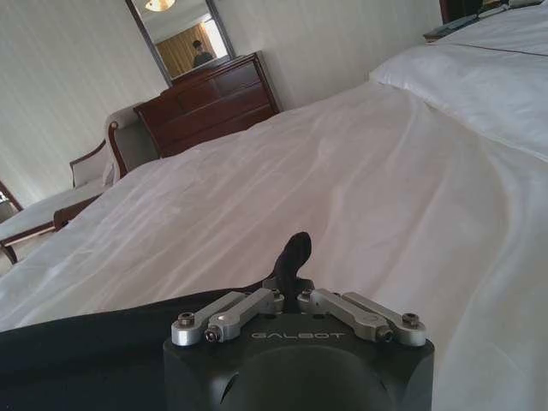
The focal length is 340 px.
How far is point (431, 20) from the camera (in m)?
2.90
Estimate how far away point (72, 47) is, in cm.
311.6
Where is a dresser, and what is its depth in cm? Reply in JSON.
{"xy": [217, 102], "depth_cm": 282.2}
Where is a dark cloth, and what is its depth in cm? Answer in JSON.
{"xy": [204, 57], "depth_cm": 309.4}
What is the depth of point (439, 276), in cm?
33.2
